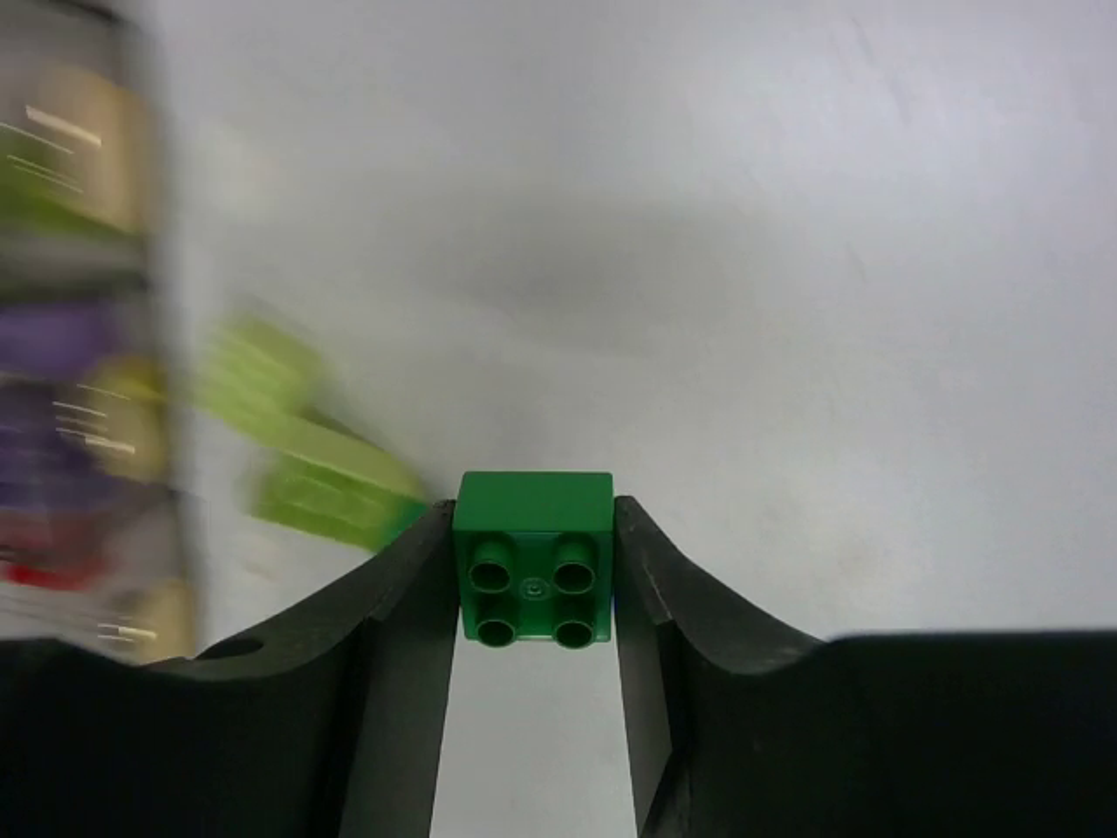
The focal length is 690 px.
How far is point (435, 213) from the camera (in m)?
0.212
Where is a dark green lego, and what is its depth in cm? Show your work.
Location: (533, 531)
Opposite edges: (531, 637), (535, 471)
Span in pixels = √((535 - 531)² + (637 - 471)²) = 166 px
Physical span ≈ 3.3 cm
Depth = focal length · physical span / span in pixels = 690 · 3.3 / 166 = 13.7 cm
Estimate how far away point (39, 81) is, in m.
0.184
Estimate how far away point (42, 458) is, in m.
0.217
